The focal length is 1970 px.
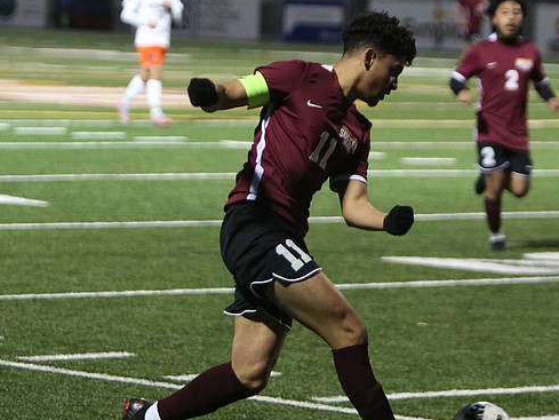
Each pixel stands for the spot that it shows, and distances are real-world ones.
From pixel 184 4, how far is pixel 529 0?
10.5 metres

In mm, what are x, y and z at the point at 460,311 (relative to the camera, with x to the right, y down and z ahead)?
(1060, 597, 11590)

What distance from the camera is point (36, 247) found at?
13.7 metres

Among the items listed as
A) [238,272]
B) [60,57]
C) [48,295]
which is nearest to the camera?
[238,272]

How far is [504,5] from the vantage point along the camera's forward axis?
14430 millimetres

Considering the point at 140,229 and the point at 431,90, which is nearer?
the point at 140,229

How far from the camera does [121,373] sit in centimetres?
932

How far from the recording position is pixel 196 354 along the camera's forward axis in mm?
9913

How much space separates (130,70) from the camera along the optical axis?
127ft

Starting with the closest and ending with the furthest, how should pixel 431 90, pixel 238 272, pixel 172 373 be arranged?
pixel 238 272 < pixel 172 373 < pixel 431 90

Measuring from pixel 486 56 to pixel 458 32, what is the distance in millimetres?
38505

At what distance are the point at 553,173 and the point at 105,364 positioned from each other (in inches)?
461

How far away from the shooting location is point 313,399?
8949 millimetres

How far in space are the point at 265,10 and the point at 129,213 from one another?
4175cm

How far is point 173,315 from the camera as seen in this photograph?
11101mm

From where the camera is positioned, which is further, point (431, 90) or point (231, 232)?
point (431, 90)

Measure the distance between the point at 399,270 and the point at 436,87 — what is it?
23.4 metres

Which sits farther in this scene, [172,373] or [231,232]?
[172,373]

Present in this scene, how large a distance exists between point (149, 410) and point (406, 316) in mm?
4312

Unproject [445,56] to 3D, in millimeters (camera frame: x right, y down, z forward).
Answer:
(4308, -3981, 51194)

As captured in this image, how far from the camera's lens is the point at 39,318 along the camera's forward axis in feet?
35.5

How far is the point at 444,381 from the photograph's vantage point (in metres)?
9.46

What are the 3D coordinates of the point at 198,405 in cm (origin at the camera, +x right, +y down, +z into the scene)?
(-30, 71, 722)
